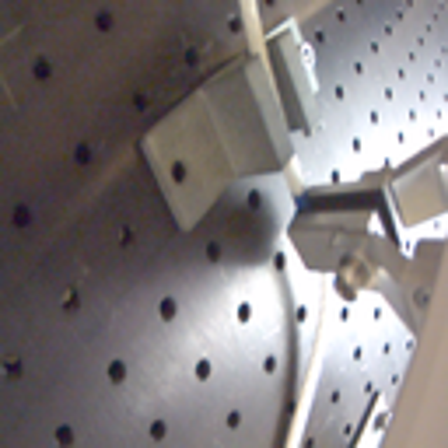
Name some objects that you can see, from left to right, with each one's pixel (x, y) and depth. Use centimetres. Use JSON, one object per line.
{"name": "gray metal bracket", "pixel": [232, 127], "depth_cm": 12.7}
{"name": "white cable", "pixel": [292, 173], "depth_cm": 14.1}
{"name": "white cable", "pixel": [306, 400], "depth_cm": 15.8}

